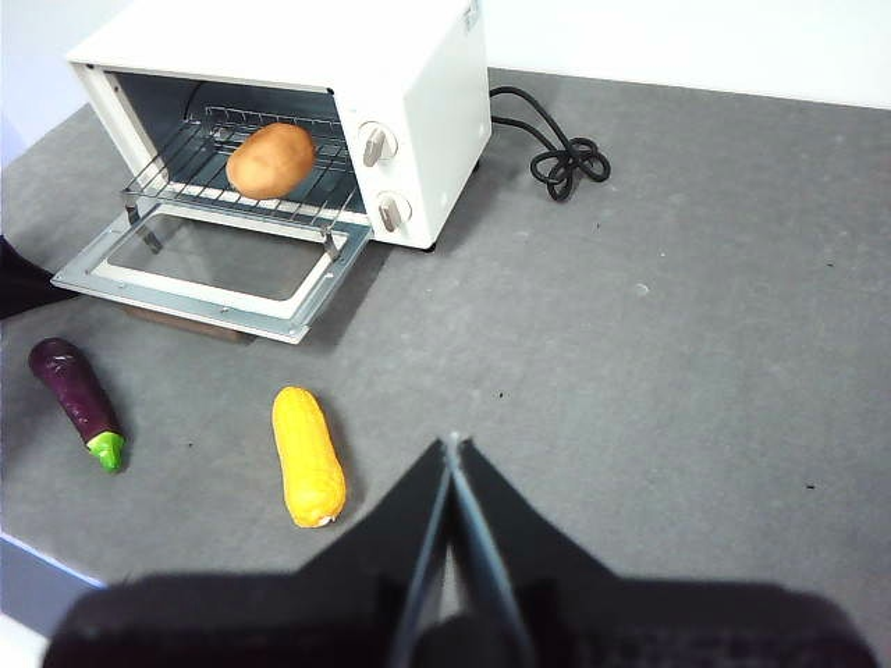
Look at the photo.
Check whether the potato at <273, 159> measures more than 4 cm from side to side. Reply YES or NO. YES
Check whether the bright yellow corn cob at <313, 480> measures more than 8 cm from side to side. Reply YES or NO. NO
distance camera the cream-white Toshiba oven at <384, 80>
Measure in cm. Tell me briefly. About 52.6 cm from the camera.
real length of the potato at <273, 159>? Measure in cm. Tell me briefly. It comes to about 8.7 cm.
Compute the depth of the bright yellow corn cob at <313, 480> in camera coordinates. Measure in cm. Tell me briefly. The bright yellow corn cob at <313, 480> sits about 48.4 cm away.
